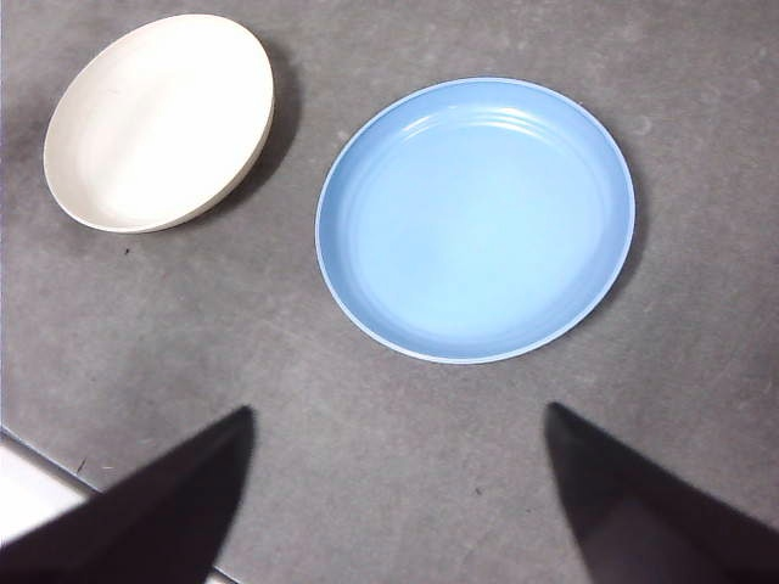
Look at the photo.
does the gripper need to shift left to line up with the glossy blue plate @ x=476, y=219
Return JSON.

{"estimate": false}

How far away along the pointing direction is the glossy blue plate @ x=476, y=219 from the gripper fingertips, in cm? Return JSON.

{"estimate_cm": 25.8}

